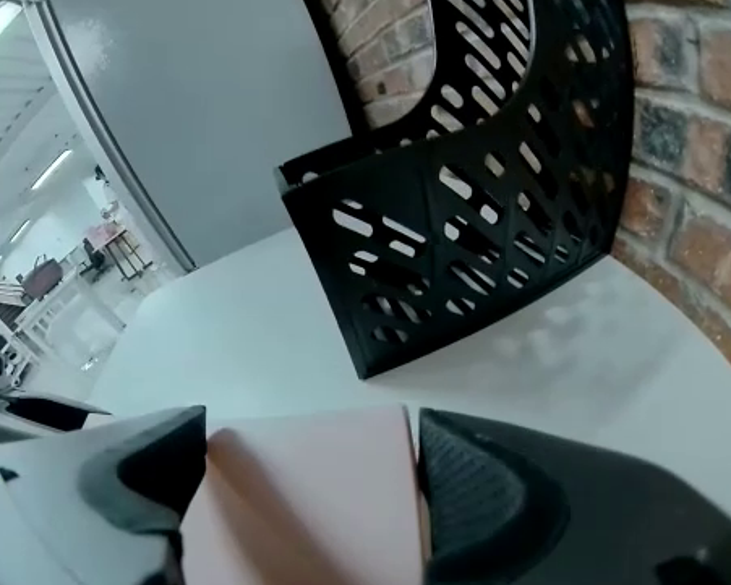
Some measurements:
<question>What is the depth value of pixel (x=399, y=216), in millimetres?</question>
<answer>Roughly 99 millimetres from the viewpoint.</answer>
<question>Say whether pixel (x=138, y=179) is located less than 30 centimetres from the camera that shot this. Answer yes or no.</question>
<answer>No.</answer>
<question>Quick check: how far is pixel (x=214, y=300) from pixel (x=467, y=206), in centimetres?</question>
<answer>~30.4 centimetres</answer>
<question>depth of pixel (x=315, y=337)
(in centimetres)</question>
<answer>About 20.0 centimetres.</answer>
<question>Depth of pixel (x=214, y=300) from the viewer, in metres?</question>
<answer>0.283 metres.</answer>
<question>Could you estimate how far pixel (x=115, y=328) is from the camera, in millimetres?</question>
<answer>Somewhere near 1929 millimetres.</answer>
